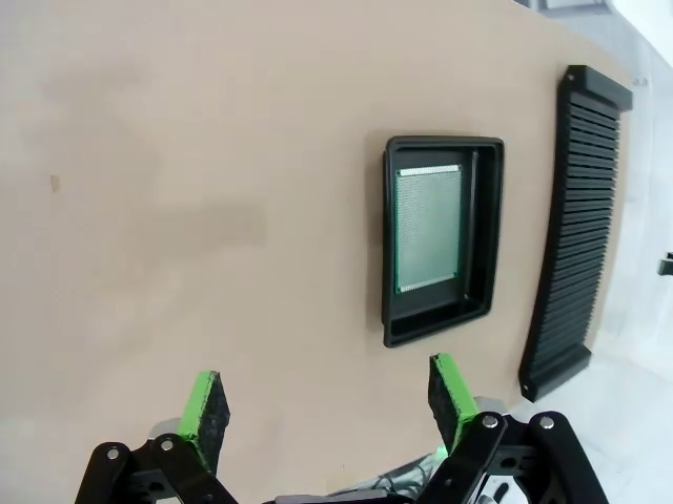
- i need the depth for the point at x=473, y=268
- roughly 38.7cm
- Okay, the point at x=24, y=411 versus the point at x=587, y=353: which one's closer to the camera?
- the point at x=24, y=411
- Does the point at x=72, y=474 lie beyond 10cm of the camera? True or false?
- true
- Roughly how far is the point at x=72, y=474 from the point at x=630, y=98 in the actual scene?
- roughly 85.6cm
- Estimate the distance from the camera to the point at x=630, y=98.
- roughly 41.8cm
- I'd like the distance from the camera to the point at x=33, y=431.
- roughly 23.6cm
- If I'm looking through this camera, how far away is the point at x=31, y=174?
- roughly 19.8cm
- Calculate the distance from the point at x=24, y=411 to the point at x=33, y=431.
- roughly 2.4cm
